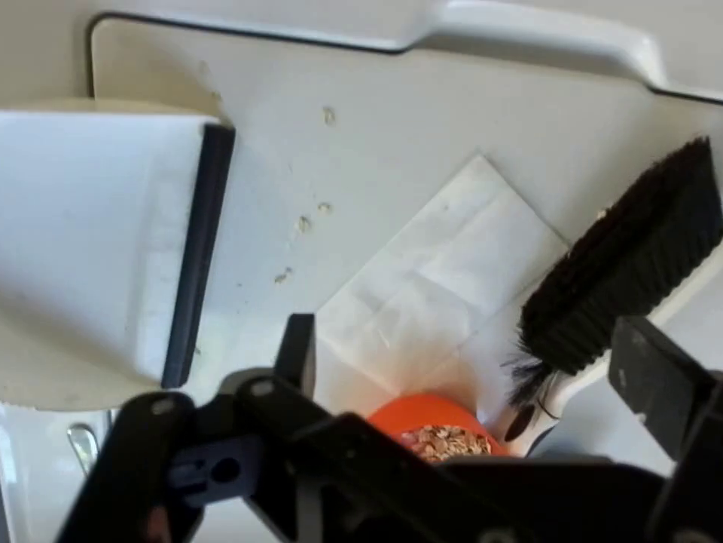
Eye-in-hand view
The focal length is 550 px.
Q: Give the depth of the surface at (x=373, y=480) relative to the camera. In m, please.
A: 0.082 m, roughly.
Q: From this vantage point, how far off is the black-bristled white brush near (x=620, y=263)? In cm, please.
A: It's about 33.6 cm away.
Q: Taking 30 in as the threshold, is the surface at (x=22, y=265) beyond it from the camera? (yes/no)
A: no
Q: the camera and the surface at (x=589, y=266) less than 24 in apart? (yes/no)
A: yes
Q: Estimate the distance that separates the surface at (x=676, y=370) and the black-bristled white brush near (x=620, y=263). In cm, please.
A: Close to 22.7 cm.
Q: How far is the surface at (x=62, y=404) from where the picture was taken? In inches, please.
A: Roughly 13.7 in from the viewpoint.
